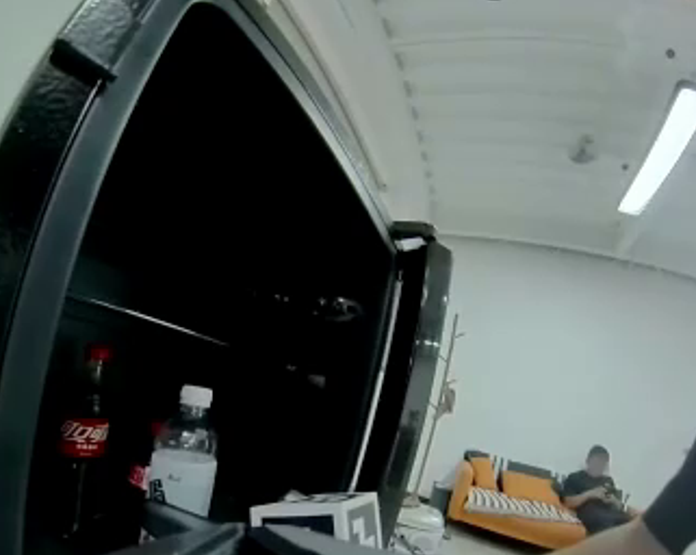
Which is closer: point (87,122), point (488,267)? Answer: Point (87,122).
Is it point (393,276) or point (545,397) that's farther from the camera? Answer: Point (545,397).
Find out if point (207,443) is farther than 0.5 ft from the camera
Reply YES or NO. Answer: YES.
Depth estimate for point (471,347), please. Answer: Approx. 11.0 ft.
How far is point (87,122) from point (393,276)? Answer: Approx. 1.1 ft.
